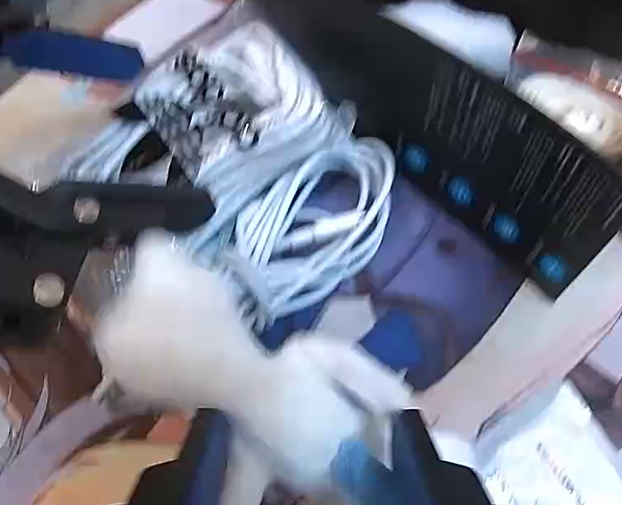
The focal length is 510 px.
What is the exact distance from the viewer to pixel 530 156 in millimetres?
136

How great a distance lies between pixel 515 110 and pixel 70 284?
0.123 metres

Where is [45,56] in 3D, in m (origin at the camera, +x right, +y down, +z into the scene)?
(-0.097, -0.075, 0.160)

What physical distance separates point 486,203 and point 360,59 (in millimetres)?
65

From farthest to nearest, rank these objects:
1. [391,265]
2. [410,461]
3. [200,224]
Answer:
[391,265] > [200,224] > [410,461]

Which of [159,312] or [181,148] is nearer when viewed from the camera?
[159,312]

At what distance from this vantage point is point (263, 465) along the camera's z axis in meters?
0.116

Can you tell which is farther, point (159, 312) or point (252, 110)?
point (252, 110)

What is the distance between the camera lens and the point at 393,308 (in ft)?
0.558

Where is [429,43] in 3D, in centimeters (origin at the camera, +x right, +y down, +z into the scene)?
(3.5, -6.2, 13.8)

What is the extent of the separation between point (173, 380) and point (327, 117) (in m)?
0.096

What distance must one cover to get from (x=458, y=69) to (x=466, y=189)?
0.046 metres

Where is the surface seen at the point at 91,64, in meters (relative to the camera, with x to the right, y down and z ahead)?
(-0.085, -0.075, 0.175)

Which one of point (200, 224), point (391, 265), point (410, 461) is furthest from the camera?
point (391, 265)

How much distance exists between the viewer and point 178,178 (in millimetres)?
155

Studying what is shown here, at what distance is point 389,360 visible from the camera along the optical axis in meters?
0.162

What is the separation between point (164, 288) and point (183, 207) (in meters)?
0.037

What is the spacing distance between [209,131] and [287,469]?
0.101 metres

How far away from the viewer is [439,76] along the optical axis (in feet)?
0.473

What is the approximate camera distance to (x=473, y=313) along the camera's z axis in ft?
0.552

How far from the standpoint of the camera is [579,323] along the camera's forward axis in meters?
0.164

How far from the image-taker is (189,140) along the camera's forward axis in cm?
15.2

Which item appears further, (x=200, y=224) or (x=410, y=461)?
(x=200, y=224)
